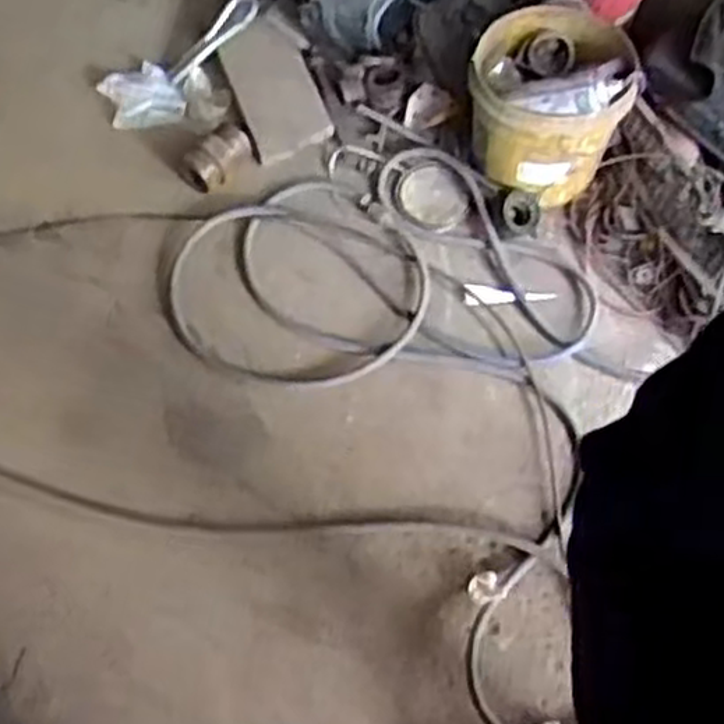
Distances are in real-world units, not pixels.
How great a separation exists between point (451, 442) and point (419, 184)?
0.51 meters

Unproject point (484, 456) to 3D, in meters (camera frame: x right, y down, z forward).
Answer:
(0.199, 0.153, 1.657)

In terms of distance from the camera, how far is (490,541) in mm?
1581

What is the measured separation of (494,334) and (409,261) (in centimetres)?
21.6

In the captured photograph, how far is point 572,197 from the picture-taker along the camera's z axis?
1836 mm

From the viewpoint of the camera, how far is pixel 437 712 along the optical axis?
1482 mm

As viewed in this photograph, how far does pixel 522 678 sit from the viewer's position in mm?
1484

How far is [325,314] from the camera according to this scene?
1.77 meters

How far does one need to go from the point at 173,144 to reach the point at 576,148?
0.77 metres

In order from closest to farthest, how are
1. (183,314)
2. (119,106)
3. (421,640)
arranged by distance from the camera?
(421,640) < (183,314) < (119,106)

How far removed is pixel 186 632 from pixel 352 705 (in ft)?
0.88

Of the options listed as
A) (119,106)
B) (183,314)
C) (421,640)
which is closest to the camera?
(421,640)

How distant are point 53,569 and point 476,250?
2.967 ft

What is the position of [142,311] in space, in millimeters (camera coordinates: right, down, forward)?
(-396, -91, 1827)

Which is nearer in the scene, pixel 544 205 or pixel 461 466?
pixel 461 466

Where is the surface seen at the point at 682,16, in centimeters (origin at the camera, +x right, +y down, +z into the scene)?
(58.4, -62.9, 182.2)

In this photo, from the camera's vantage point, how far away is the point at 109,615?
60.85 inches

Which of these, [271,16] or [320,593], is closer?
[320,593]

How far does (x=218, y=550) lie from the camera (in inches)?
62.28

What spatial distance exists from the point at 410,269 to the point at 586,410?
40.6 centimetres

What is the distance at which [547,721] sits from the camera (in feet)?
4.81

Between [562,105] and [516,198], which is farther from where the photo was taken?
[516,198]

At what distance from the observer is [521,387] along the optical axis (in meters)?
1.70
